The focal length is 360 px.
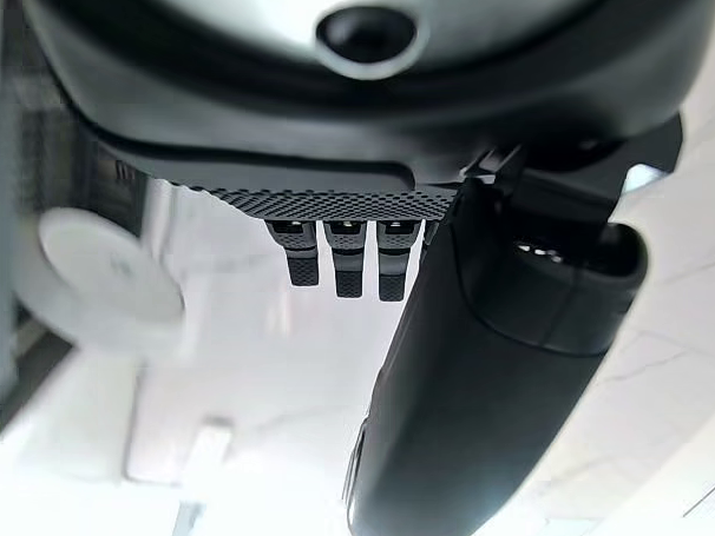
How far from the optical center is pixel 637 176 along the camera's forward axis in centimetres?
5.8

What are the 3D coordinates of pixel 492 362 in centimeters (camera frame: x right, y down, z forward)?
(2.6, 1.8, 6.7)

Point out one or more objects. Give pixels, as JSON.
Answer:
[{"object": "plate", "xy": [98, 279]}]

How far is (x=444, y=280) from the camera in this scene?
0.071 meters

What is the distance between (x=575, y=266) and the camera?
0.191 feet

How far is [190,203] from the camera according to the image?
26.61 inches

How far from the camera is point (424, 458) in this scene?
0.264 feet

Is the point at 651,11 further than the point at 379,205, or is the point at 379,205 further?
the point at 379,205

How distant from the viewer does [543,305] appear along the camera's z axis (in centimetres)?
6.0

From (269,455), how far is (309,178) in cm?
107.3

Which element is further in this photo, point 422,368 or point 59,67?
point 422,368

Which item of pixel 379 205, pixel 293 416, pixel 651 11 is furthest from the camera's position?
pixel 293 416

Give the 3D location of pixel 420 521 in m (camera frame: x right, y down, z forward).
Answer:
(0.016, 0.065, 0.088)

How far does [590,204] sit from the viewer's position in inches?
2.31

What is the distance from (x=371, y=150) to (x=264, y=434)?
1.020 meters

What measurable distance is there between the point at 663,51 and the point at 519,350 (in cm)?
4.9

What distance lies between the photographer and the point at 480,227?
0.213 feet

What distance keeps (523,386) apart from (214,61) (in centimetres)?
7.6
